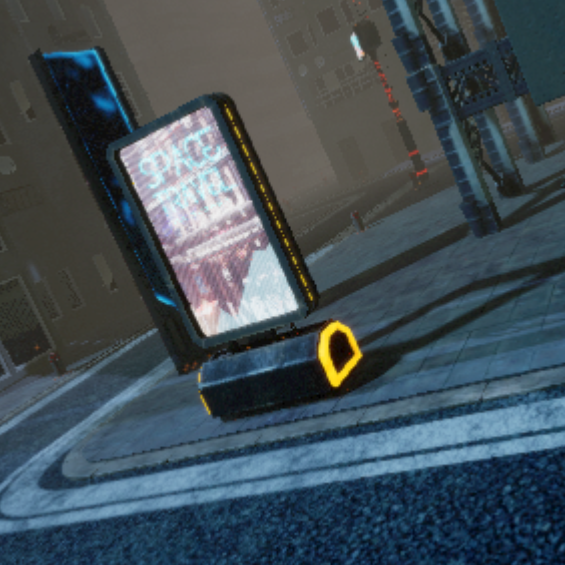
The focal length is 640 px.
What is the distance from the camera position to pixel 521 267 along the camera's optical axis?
316 inches

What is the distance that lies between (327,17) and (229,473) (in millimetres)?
30891

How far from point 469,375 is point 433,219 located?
871 centimetres

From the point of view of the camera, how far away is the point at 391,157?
116 feet

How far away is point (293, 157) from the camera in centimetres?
6107

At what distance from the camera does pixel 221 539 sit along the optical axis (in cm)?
544

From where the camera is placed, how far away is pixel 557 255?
7.80m

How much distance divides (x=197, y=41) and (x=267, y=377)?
51423 millimetres

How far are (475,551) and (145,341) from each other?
12.7 m

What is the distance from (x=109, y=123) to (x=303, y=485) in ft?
24.2

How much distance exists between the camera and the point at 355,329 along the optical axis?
29.0 ft

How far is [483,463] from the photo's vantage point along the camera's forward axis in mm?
4570

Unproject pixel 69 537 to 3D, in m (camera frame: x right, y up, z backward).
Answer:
(-1.96, -2.38, -6.96)

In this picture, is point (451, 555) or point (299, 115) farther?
point (299, 115)

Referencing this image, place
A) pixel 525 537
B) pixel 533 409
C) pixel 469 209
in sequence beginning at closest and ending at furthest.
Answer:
pixel 525 537 < pixel 533 409 < pixel 469 209

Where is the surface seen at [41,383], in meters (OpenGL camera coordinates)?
(-5.40, -2.17, -16.34)

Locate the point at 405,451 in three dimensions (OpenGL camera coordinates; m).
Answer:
(1.02, -1.32, -5.27)

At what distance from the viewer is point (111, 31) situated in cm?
2639

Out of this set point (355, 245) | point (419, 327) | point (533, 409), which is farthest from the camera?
point (355, 245)

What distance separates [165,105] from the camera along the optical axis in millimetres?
50427

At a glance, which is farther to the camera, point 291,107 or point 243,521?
point 291,107

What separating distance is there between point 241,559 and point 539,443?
7.53ft

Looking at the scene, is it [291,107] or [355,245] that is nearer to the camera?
[355,245]
